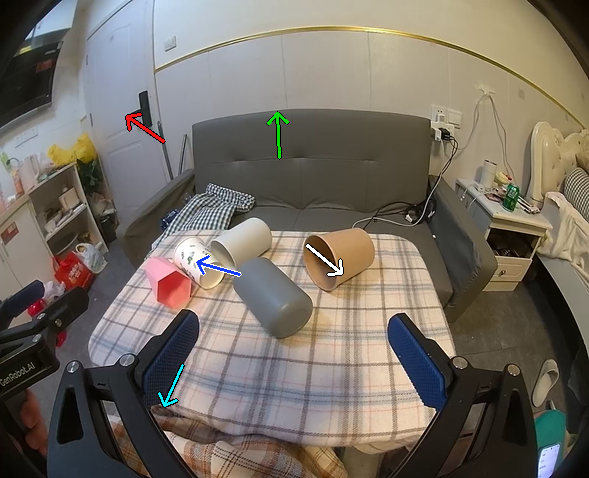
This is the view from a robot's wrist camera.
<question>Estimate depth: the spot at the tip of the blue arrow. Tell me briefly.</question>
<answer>Roughly 34.2 cm from the viewpoint.</answer>
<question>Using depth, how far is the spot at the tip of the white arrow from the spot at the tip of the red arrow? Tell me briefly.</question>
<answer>~170.1 cm</answer>
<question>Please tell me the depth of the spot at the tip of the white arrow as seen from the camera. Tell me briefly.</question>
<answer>About 31.2 cm from the camera.</answer>
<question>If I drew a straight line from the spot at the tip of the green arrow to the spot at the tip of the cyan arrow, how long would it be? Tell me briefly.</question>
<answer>About 104.4 cm, straight-line.</answer>
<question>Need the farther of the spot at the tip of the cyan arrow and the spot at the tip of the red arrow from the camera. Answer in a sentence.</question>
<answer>The spot at the tip of the red arrow lies farther out.</answer>
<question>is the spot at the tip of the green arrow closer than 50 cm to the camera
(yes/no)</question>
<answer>no</answer>
